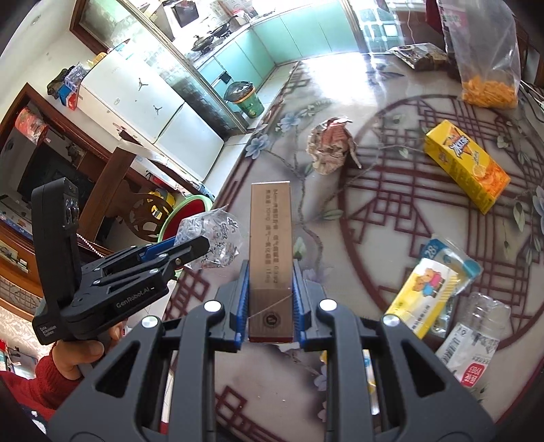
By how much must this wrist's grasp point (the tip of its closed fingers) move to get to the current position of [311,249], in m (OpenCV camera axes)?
(0.052, 0.012, 0.141)

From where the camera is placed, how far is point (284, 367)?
21.1 centimetres

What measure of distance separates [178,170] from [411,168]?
727mm

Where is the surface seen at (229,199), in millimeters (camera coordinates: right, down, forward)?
(-80, -26, 395)

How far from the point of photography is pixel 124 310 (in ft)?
0.315

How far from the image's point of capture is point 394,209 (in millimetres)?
235

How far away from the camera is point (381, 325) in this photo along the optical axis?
0.064 meters

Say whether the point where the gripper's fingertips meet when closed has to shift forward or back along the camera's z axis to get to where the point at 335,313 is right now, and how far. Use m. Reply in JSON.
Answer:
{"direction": "back", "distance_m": 0.057}

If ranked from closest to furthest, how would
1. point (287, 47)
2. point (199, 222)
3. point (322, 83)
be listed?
point (199, 222) → point (322, 83) → point (287, 47)

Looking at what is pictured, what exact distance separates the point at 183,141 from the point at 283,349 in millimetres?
1760

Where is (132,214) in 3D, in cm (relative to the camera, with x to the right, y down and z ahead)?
(-47.9, 0.3, 61.0)

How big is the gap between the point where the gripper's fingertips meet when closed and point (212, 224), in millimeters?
93

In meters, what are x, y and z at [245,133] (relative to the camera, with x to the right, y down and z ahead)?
(-0.238, -0.760, 1.887)

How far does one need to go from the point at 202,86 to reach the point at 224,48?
0.740 m

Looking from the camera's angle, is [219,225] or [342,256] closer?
[219,225]

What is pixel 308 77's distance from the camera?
0.476 m

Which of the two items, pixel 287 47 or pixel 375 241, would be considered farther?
pixel 287 47

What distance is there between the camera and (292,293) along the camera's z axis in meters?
0.102

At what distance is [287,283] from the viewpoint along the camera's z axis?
0.345ft

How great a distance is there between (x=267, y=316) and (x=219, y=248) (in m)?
0.113

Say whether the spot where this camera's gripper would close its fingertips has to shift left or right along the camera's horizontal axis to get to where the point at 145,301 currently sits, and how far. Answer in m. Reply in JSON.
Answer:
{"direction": "left", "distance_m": 0.081}

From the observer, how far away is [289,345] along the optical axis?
0.223m

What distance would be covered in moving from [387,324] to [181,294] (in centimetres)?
37.2

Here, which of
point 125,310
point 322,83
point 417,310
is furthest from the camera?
point 322,83

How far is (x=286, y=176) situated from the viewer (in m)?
0.350

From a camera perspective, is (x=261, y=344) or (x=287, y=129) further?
(x=287, y=129)

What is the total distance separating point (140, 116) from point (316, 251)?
163.0 cm
